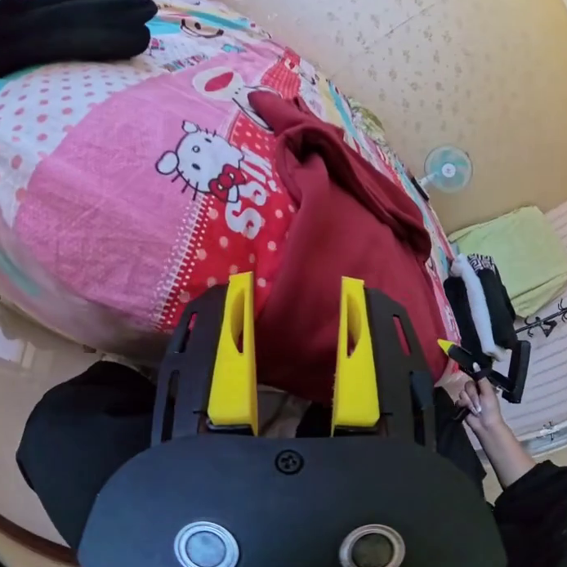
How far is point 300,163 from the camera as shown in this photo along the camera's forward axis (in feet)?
0.790

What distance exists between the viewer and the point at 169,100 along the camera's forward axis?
16.3cm

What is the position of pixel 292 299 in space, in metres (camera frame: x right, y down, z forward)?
(0.007, 0.012, 0.171)

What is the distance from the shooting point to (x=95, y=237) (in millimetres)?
106

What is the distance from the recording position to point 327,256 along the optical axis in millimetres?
211

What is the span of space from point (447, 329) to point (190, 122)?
581 millimetres

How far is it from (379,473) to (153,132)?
0.220 meters

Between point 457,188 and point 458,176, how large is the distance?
0.275ft

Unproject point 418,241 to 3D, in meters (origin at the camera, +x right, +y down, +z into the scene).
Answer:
(0.291, -0.092, 0.438)

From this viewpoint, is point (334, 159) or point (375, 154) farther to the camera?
point (375, 154)

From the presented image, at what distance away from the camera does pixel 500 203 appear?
156.7 centimetres

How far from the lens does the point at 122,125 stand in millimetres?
120

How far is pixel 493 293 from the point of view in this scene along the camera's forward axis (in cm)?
52.0

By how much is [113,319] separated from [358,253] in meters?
0.244

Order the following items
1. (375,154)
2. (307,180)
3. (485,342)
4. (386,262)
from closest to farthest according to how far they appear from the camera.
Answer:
(307,180)
(386,262)
(485,342)
(375,154)

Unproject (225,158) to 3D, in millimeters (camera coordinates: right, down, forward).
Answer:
(-50, -102, 171)

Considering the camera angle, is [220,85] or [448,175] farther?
[448,175]

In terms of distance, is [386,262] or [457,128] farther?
[457,128]

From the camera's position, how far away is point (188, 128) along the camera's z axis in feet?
0.523

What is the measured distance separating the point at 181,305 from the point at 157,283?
0.068 ft

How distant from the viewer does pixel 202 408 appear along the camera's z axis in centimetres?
6.4

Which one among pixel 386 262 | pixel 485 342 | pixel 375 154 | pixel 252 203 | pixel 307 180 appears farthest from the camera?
pixel 375 154

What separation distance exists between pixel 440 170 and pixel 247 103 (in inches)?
62.01
